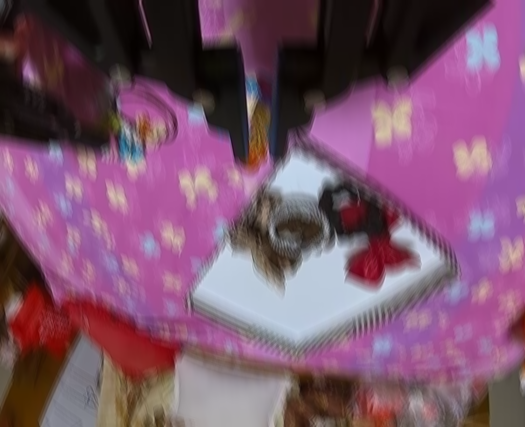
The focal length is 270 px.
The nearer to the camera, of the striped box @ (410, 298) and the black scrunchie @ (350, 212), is the black scrunchie.
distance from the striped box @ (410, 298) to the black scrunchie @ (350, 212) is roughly 0.147 meters
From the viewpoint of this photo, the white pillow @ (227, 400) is 0.733 meters away.
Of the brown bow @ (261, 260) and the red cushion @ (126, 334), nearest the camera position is the brown bow.
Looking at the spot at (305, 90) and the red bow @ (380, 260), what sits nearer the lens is the spot at (305, 90).
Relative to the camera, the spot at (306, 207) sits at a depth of 0.242 meters.
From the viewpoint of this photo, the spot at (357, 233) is 0.237 meters away.
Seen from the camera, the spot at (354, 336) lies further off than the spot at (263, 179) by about 0.169 meters.
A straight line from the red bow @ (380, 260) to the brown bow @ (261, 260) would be 0.128 meters long.
